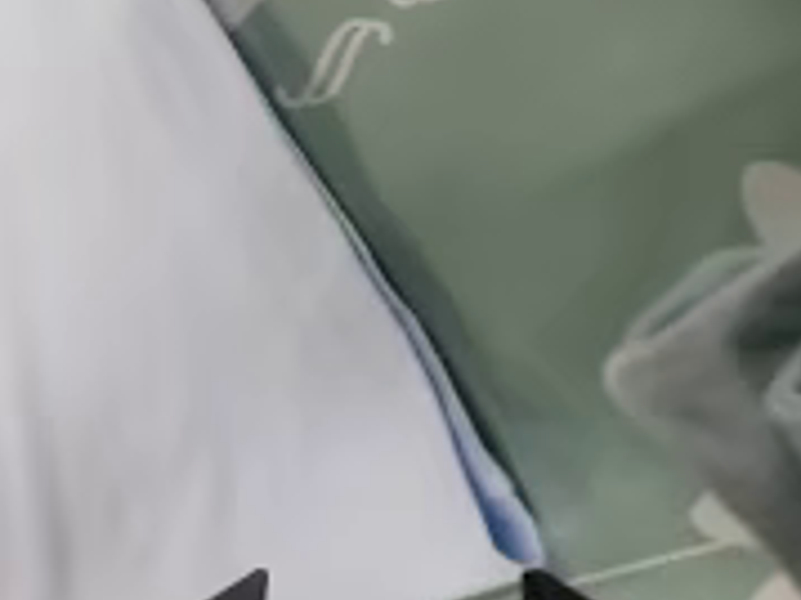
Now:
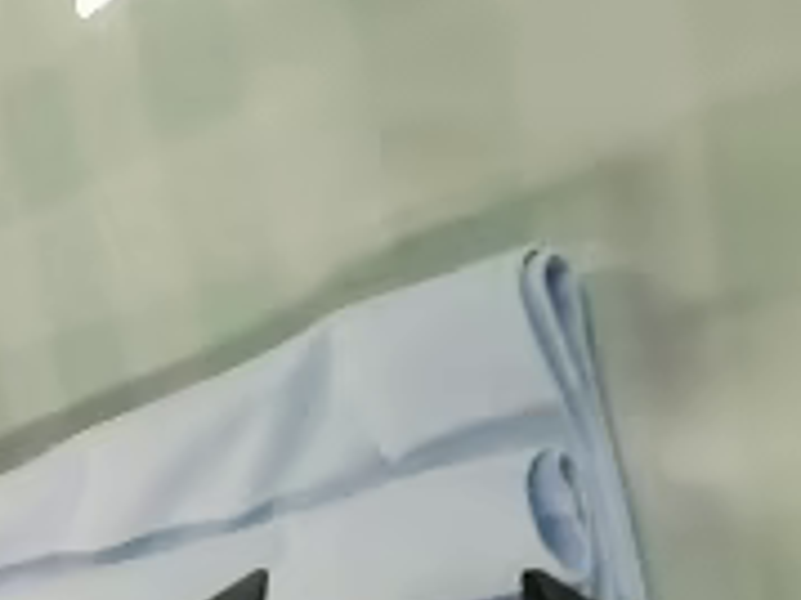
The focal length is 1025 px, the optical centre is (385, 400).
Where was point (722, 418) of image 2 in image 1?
out of view
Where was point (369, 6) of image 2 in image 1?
out of view
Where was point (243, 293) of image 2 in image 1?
out of view
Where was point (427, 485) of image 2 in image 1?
out of view
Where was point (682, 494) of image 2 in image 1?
out of view
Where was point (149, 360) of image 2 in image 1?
out of view
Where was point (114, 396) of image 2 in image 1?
out of view
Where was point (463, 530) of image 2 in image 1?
out of view
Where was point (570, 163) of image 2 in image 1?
out of view
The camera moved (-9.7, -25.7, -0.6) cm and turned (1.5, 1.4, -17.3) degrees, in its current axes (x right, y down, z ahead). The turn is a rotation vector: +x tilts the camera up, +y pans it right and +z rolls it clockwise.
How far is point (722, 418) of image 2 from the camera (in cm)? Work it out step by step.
Match in image 1: out of view, so can't triangulate
Depth by eye ≈ 20.5 cm
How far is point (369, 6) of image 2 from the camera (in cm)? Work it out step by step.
Match in image 1: out of view, so can't triangulate
Depth by eye ≈ 24.1 cm
